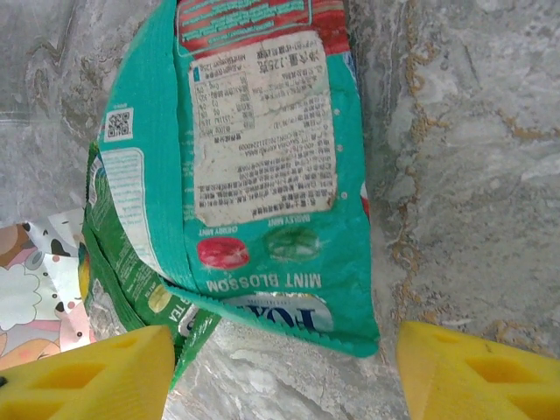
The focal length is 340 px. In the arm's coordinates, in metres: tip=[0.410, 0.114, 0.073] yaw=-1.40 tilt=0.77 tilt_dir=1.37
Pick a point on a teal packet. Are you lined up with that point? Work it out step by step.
Teal packet: pixel (262, 157)
Where the gripper would land if lowered vertically: (296, 332)
Offset right in the picture ≈ -0.022 m
Offset up in the picture ≈ 0.048 m
Picture right, in the arm's axes = (cos(yaw), sin(yaw)) = (cos(-1.40), sin(-1.40)) = (0.170, -0.985)
Picture up, in the arm's axes = (-sin(yaw), cos(yaw)) = (0.985, 0.170)
Move = offset right * picture right + offset up * picture up = -0.022 * (0.170, -0.985) + 0.048 * (0.985, 0.170) = (0.044, 0.030) m
Target = tip + move = (0.410, 0.114) + (0.044, 0.030) = (0.454, 0.144) m
Distance to move = sqrt(0.044^2 + 0.030^2) = 0.053 m
Lined up (within 0.02 m)? 0.053 >= 0.02, so no
